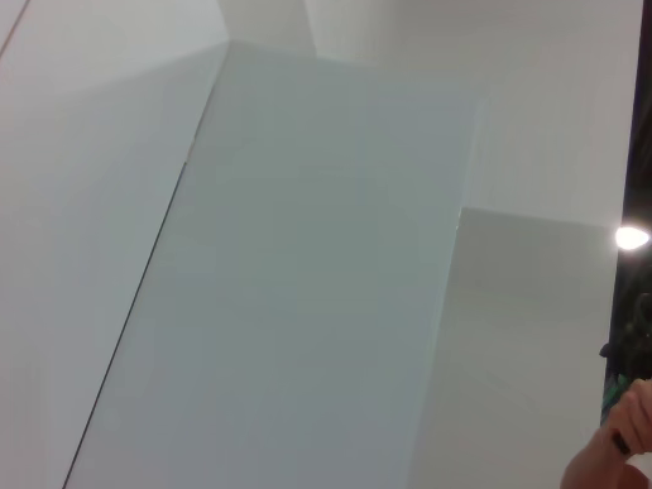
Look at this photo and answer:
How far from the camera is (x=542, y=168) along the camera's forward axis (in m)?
2.30

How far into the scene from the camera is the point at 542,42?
2.58m

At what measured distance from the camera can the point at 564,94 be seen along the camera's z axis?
245.3cm

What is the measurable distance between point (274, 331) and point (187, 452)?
7.21 inches

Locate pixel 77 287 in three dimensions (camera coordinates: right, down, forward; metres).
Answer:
(-0.283, 0.049, 0.866)

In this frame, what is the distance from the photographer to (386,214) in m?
1.06

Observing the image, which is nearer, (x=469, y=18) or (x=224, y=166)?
(x=224, y=166)

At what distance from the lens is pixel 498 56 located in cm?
255.2

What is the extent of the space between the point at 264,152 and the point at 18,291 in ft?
1.50

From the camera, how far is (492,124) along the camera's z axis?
240.0 cm

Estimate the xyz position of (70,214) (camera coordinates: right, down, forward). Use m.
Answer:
(-0.281, -0.033, 0.839)

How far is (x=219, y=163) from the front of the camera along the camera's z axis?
43.68 inches

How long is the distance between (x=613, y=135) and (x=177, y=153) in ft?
5.46

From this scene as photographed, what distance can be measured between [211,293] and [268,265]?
0.08 m

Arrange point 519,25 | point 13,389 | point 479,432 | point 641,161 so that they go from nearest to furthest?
point 13,389 → point 479,432 → point 519,25 → point 641,161

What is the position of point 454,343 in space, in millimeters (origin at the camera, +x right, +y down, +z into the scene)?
(329, 255, 1995)

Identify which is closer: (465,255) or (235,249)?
(235,249)

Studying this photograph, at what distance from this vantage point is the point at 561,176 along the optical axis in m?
2.28

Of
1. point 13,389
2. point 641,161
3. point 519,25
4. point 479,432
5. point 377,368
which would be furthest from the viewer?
point 641,161

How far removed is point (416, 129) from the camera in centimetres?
113.0

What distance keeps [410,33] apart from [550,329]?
1141mm

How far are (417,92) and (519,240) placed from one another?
3.604 feet

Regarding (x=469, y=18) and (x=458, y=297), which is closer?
(x=458, y=297)
